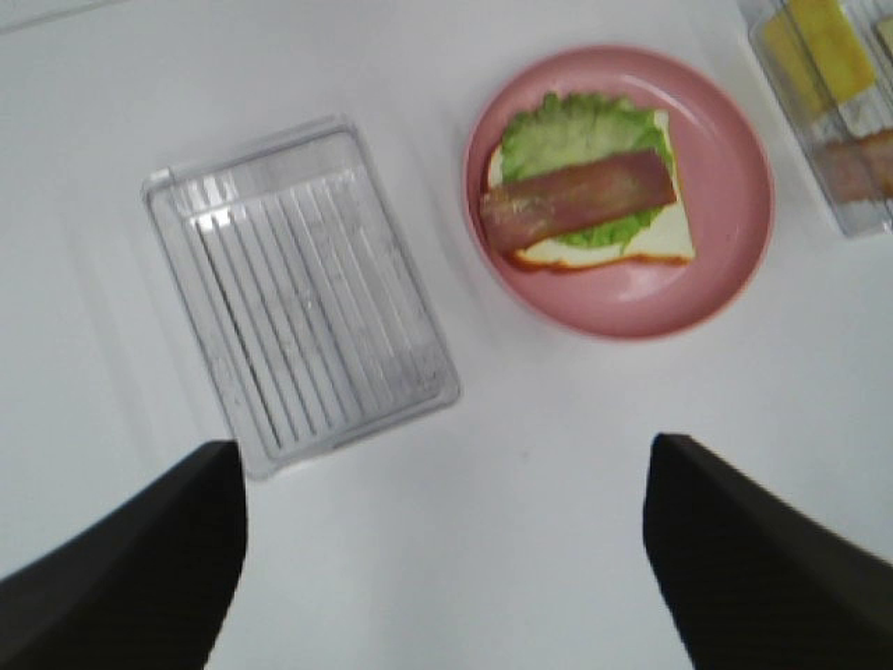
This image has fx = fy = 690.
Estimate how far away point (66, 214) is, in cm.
44.8
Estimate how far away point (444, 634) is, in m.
0.42
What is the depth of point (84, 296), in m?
0.44
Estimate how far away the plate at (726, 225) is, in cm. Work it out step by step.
Real span ≈ 20.3 cm
Edge pixels: (465, 193), (772, 193)
Span in pixels = 772 − 465 = 307 px
Depth = focal length × real span ÷ span in pixels = 690 × 20.3 ÷ 307 = 45.6 cm
